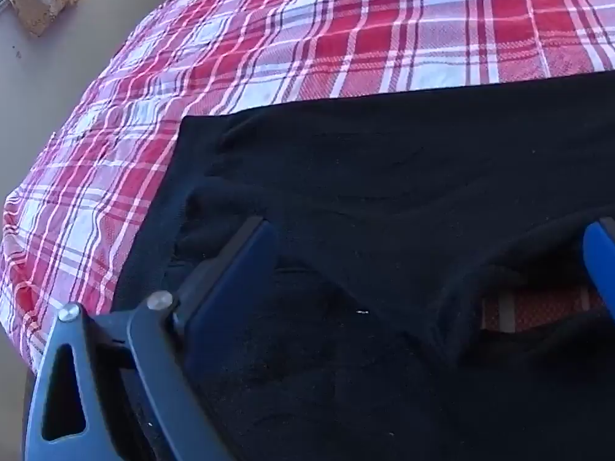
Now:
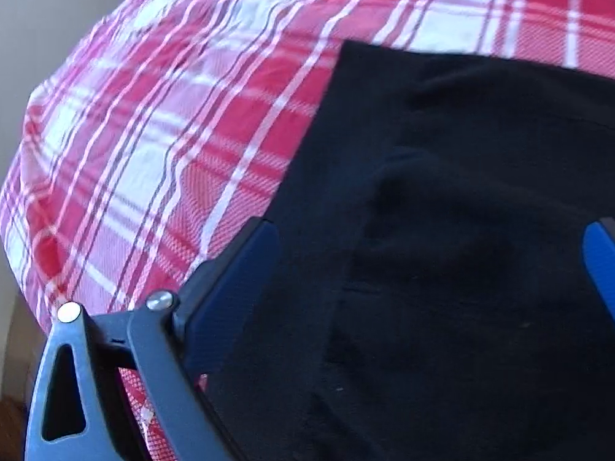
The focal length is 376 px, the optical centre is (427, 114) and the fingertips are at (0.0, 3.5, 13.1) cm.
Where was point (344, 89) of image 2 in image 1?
[182, 149]
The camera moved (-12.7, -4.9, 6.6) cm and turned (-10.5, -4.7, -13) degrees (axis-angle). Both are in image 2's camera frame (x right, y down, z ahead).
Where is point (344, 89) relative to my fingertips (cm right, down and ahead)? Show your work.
Same point in image 1: (182, 149)
Lens distortion: too large to triangulate
Estimated depth ≈ 20.6 cm
Right of the camera ≈ -4.7 cm
Down from the camera ≈ -1.3 cm
Offset = (right, down, depth) − fingertips = (-4.7, -1.3, 20.6) − (0.0, 3.5, 13.1) = (-4.7, -4.8, 7.5) cm
Between the fingers? no
